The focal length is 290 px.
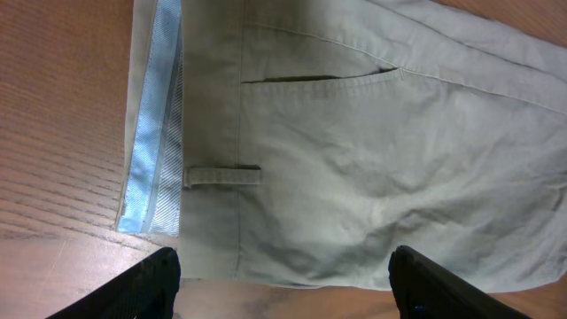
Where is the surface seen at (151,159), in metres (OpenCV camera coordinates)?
(-0.097, -0.001, 0.207)

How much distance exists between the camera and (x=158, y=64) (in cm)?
20.0

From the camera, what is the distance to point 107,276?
0.684 ft

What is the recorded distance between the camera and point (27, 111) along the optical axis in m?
0.180

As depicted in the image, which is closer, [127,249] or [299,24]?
[127,249]

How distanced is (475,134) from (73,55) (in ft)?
1.245

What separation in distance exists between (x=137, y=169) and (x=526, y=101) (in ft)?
1.415

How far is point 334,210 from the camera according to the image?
0.880ft

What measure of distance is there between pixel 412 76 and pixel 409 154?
0.255 feet

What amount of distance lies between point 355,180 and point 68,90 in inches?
9.25

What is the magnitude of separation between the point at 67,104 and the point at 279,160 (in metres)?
0.154

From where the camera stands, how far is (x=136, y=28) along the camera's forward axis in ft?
0.633

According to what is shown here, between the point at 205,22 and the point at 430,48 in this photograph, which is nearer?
the point at 205,22

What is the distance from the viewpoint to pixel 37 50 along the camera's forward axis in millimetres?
178

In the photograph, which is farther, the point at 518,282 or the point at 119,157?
the point at 518,282

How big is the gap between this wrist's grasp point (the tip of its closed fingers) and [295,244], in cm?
16.7

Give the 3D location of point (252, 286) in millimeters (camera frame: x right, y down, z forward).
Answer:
(-29, 110, 250)

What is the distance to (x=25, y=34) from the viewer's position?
6.90 inches

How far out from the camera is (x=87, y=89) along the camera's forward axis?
190 millimetres

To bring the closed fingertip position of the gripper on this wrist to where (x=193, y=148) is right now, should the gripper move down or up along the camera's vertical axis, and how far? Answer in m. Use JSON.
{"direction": "up", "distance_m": 0.042}

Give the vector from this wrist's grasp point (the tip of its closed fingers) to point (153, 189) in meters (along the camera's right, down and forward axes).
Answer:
(-0.096, -0.012, 0.115)

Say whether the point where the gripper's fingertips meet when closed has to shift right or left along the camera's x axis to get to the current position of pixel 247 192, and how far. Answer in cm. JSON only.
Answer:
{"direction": "left", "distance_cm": 3.1}

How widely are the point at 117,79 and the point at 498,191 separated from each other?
417 mm

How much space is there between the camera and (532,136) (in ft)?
1.181

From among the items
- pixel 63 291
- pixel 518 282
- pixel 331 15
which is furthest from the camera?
pixel 518 282

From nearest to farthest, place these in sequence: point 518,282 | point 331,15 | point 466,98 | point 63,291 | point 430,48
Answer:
point 63,291 → point 331,15 → point 430,48 → point 466,98 → point 518,282

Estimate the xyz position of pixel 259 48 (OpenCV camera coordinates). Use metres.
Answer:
(-0.021, -0.088, 0.227)
